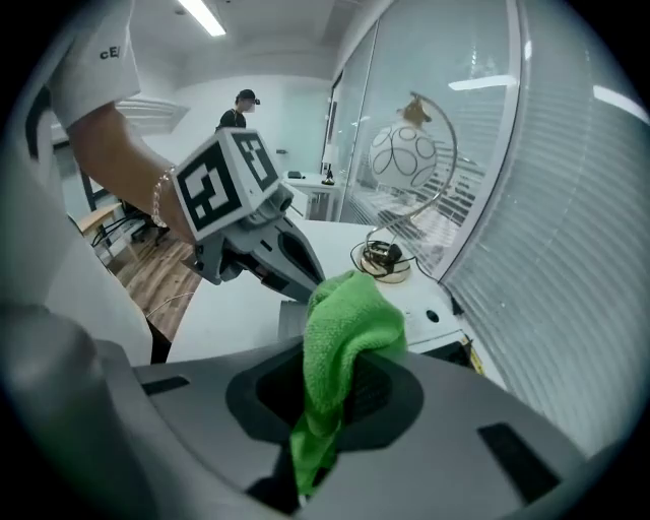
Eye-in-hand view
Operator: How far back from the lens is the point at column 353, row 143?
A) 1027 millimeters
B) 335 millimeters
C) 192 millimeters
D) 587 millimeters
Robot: A
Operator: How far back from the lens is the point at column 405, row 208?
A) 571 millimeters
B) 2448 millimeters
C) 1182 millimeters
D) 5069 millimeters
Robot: A
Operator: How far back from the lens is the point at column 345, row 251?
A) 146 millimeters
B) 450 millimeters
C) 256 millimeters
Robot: B
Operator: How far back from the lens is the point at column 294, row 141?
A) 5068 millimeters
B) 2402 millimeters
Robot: B
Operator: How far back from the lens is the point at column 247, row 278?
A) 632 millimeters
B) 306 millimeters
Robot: B
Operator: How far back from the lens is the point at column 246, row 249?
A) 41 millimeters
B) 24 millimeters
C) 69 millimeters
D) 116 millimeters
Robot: D
